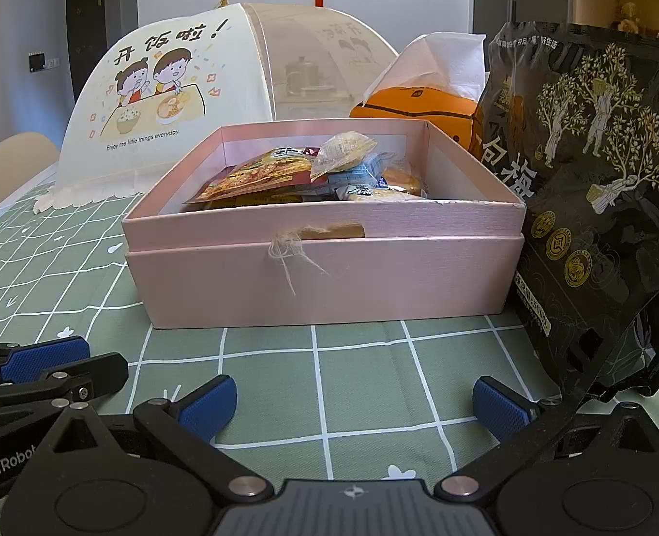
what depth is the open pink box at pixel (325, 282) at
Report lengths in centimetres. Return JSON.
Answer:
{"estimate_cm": 17.0}
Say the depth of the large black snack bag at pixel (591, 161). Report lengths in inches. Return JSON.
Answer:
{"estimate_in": 5.0}
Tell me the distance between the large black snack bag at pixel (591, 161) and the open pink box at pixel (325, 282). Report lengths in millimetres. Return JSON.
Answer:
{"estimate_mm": 138}
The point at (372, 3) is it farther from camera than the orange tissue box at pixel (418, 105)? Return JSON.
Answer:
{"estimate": true}
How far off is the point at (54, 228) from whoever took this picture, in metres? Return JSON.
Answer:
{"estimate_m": 0.326}
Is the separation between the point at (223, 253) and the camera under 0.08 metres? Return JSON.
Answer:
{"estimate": false}
